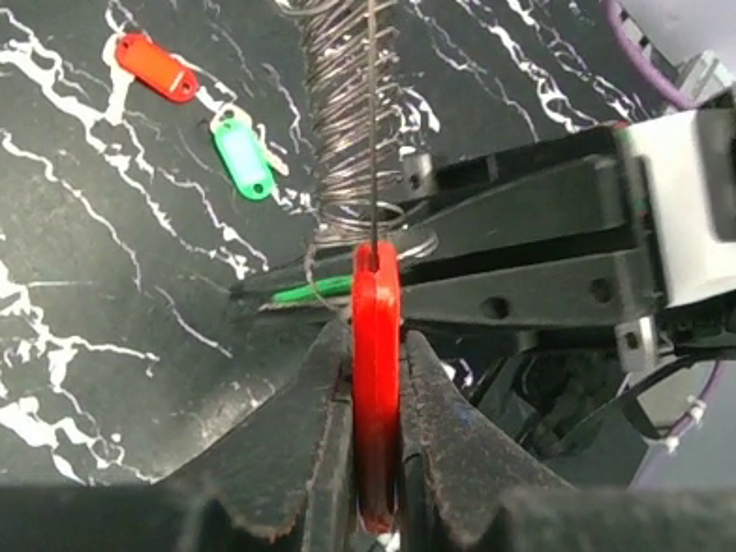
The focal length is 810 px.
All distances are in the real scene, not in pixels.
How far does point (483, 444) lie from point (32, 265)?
0.36 meters

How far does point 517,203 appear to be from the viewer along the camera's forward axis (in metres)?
0.25

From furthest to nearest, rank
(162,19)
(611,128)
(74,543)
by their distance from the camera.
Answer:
(162,19) > (611,128) > (74,543)

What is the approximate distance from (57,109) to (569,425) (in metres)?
0.36

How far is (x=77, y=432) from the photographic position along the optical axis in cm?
39.2

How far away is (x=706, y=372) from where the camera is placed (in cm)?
61.5

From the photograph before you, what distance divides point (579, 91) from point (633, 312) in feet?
1.38

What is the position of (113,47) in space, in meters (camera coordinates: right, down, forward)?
(-0.139, -0.125, 0.442)

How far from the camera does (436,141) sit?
0.54 meters

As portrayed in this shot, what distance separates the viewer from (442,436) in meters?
0.09

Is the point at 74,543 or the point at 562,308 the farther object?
the point at 562,308

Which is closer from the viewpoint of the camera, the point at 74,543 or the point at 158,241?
the point at 74,543

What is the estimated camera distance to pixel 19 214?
0.40 m

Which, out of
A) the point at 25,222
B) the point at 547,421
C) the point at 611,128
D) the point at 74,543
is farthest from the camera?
the point at 547,421

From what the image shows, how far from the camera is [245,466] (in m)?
0.08

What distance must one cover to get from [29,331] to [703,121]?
31.2cm

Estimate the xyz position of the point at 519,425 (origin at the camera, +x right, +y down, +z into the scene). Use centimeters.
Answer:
(9.8, 9.6, 52.6)

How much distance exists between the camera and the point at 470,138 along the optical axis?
55.5cm

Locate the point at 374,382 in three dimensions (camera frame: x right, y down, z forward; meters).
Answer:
(0.001, 0.014, 0.107)

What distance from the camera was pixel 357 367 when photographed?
0.11m

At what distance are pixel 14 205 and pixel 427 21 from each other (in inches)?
11.88

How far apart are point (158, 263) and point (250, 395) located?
0.09 m

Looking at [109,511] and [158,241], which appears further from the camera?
[158,241]
